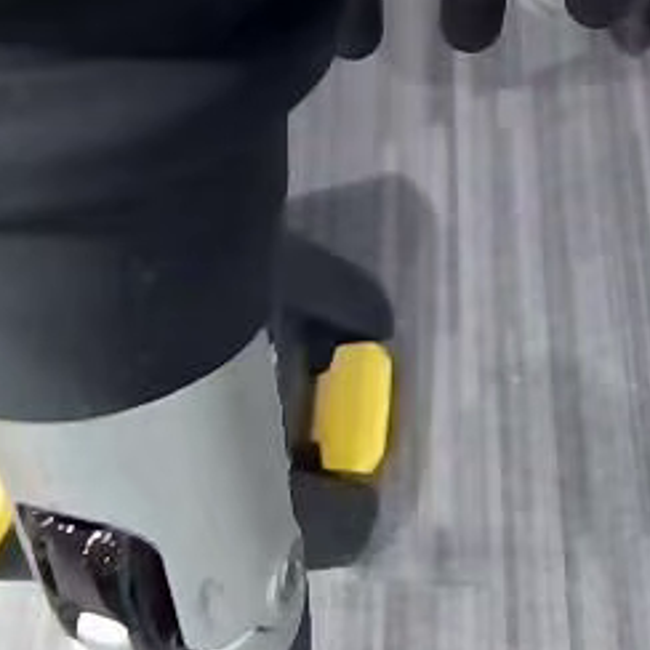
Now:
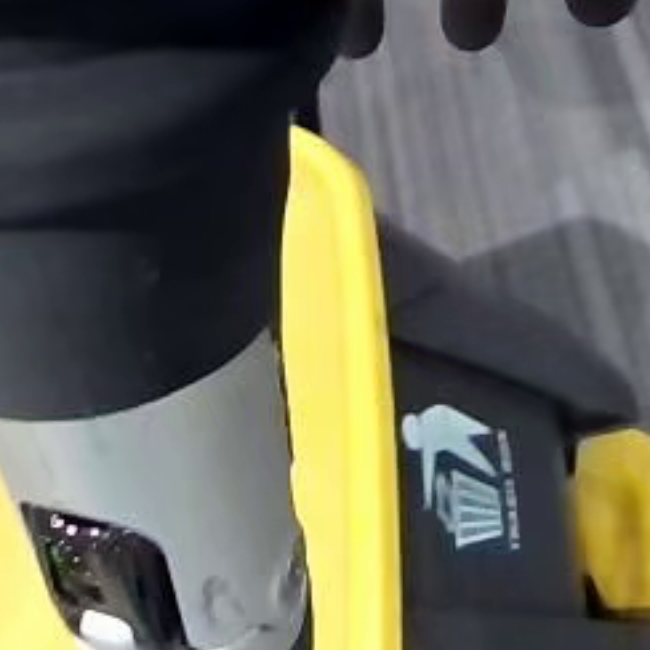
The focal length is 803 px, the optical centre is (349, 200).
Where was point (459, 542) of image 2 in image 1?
hidden
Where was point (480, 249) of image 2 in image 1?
[323, 186]
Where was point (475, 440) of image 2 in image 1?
hidden
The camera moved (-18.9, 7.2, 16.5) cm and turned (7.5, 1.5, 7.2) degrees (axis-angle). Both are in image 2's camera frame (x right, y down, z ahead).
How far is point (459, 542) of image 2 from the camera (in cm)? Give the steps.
Same point in image 1: hidden, so can't triangulate
Estimated depth ~ 36.9 cm
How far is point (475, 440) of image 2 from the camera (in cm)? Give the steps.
Same point in image 1: hidden, so can't triangulate
Estimated depth ~ 42.5 cm
